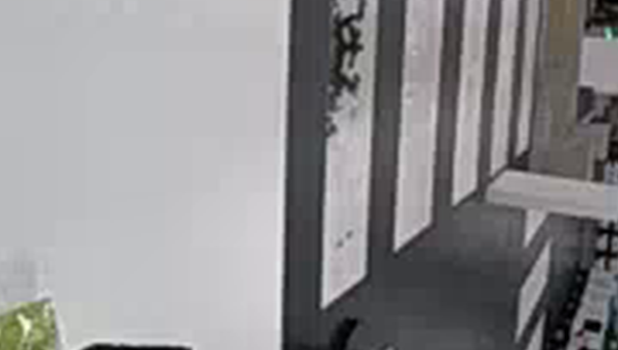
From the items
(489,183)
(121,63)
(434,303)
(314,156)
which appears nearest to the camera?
(121,63)

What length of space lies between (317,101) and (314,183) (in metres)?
0.271

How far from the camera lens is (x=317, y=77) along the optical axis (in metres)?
2.434

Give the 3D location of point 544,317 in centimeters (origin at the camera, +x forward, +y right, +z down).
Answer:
(872.7, 285.1, 174.2)

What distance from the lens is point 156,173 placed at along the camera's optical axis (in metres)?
0.526

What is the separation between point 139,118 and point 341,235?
7.523 ft

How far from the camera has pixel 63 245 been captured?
0.460m

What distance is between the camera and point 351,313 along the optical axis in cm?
296.4

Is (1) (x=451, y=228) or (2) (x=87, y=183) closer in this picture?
(2) (x=87, y=183)

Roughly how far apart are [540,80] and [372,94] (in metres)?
4.052

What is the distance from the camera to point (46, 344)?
438mm

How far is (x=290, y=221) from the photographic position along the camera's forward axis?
2.376 m

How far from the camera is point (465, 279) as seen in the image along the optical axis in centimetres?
468.4

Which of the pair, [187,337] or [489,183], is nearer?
[187,337]

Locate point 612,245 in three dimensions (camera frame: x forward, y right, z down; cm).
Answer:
(1370.7, 588.4, 138.6)

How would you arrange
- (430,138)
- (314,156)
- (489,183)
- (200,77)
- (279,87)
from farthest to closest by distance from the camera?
(489,183) > (430,138) > (314,156) > (279,87) > (200,77)

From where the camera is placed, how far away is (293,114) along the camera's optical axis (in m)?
2.307

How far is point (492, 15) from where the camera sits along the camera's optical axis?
14.565ft

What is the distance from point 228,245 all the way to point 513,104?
5070 millimetres

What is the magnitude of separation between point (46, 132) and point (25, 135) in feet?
0.045

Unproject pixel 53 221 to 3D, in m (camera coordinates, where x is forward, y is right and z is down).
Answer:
(0.451, -0.139, 0.026)

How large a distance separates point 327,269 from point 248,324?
6.675 ft
